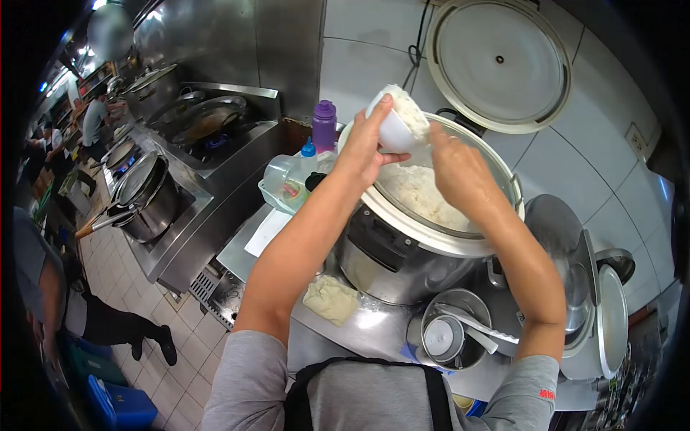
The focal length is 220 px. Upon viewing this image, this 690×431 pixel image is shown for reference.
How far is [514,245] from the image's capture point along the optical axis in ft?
0.635

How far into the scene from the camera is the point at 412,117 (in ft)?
0.852

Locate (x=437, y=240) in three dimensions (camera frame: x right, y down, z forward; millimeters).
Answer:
(111, 17, 270)

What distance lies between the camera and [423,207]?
484mm

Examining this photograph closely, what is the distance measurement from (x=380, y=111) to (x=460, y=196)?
141 mm

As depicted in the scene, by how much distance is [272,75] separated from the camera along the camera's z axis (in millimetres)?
710

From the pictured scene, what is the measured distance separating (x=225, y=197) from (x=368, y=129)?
0.754 metres

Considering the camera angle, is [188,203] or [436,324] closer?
[436,324]

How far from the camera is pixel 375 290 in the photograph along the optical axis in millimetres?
543

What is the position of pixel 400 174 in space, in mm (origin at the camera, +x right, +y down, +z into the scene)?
(107, -117, 469)

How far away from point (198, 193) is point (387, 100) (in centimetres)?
84.0

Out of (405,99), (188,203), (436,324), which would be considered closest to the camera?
(405,99)

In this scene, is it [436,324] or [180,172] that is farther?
[180,172]

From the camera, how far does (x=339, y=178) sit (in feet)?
0.830

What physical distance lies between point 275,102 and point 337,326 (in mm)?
880

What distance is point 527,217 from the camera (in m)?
0.398

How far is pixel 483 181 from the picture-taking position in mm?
207

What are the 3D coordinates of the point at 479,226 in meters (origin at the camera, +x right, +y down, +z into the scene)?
(0.142, -0.001, 0.218)

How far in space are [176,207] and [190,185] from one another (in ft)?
0.406

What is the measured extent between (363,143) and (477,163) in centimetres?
13.5

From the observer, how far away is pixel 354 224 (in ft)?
0.937

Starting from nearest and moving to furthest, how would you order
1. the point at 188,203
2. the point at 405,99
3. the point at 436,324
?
the point at 405,99, the point at 436,324, the point at 188,203

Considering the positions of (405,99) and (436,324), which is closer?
(405,99)
